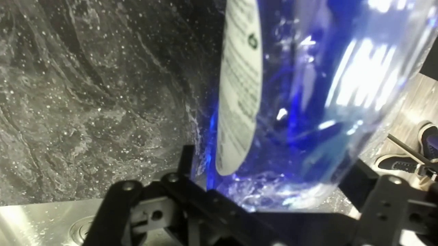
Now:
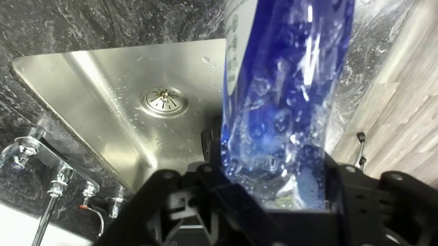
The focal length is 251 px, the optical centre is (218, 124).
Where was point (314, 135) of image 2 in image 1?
moved
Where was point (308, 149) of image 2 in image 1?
moved
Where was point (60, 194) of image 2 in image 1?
out of view
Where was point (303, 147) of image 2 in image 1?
moved
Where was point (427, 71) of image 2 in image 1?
hidden
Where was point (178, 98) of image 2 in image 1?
hidden
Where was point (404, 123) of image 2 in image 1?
hidden
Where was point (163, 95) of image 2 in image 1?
hidden
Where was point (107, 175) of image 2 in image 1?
out of view
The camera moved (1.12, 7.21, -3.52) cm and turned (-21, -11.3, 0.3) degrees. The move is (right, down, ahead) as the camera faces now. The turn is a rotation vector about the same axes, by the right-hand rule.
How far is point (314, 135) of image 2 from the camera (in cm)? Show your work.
Same point in image 1: it moved, so can't triangulate
Estimated depth ≈ 14.1 cm
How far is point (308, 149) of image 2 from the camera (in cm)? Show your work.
Same point in image 1: it moved, so can't triangulate
Estimated depth ≈ 14.1 cm
